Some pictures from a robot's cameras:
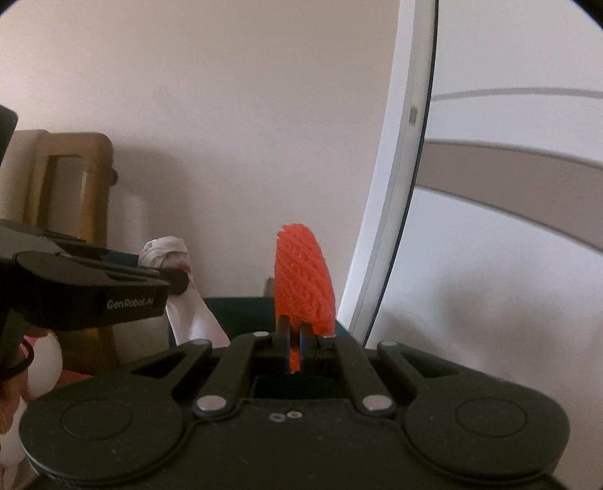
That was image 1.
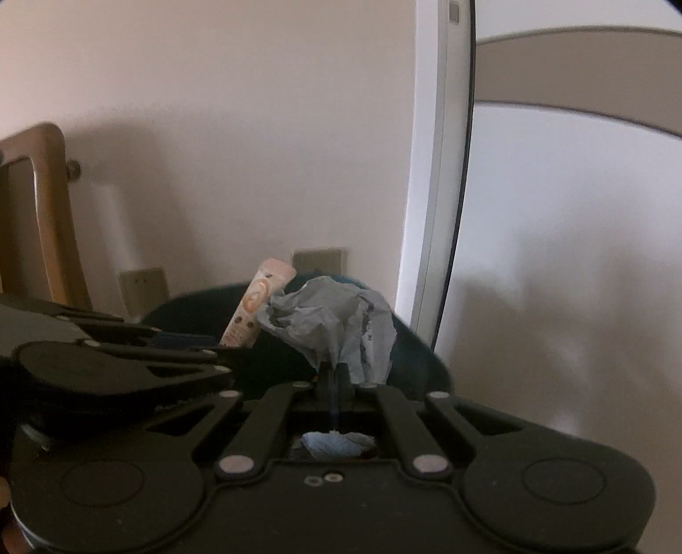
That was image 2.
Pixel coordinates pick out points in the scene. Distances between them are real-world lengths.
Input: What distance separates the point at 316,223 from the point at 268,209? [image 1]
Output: Best guess: 11.1 cm.
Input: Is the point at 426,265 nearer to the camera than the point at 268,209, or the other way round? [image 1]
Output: The point at 426,265 is closer to the camera.
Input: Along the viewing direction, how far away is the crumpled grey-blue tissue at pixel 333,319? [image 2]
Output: About 13.0 cm from the camera.
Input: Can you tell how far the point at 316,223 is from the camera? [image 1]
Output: Around 60.5 cm.
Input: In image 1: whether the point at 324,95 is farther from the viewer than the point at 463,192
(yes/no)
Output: yes
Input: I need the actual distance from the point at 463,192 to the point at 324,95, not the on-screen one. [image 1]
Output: Just about 34.1 cm.
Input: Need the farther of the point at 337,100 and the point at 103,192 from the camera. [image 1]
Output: The point at 337,100, it's more distant.
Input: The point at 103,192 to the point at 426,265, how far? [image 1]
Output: They're about 59.3 cm apart.
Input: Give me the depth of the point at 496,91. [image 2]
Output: Around 34.8 cm.
